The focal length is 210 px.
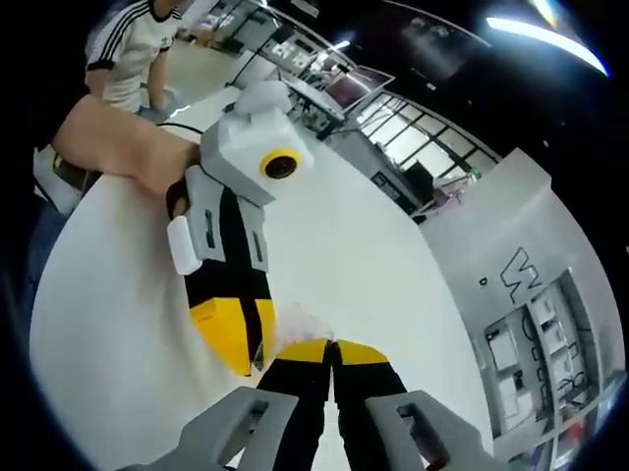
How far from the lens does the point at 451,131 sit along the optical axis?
3.248 meters

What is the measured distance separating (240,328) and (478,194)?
3.100 metres

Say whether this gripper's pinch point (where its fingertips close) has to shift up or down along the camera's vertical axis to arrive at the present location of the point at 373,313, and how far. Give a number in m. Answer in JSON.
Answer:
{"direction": "down", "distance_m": 0.057}

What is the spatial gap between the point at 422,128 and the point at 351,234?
4.693 meters

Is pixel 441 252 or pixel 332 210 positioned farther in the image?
pixel 441 252

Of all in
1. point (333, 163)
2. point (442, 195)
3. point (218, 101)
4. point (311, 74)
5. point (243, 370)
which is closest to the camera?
point (243, 370)

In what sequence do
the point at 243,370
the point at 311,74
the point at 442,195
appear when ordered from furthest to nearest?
the point at 311,74, the point at 442,195, the point at 243,370

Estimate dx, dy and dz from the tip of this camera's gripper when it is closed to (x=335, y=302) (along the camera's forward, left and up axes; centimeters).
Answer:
(14.3, -0.1, -2.3)

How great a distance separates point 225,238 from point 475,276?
2.780m

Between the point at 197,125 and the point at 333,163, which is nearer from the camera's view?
the point at 197,125

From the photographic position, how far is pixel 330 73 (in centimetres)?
337.1

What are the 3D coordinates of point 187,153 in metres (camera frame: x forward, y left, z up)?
(0.110, 0.096, 0.063)

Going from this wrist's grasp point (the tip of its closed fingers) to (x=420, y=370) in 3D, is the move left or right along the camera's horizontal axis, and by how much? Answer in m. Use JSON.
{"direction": "right", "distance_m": 0.167}

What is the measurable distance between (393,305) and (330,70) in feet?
16.337

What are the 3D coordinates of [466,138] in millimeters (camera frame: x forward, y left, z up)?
(2987, -2704, 2047)

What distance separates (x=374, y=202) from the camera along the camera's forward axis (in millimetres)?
721

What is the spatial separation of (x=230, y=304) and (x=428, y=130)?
4924mm

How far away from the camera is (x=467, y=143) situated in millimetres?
2964

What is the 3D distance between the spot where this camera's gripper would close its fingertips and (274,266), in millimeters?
131

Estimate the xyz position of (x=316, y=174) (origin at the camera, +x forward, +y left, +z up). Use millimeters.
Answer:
(488, 23, 171)

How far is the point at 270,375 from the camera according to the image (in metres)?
0.067

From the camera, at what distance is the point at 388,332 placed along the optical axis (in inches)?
12.51

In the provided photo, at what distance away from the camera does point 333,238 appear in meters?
0.366

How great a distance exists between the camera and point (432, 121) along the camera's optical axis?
359.5 centimetres

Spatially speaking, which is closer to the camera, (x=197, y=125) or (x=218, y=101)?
(x=197, y=125)

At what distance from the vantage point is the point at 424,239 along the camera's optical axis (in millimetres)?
1044

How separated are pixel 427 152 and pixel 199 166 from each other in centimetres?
449.6
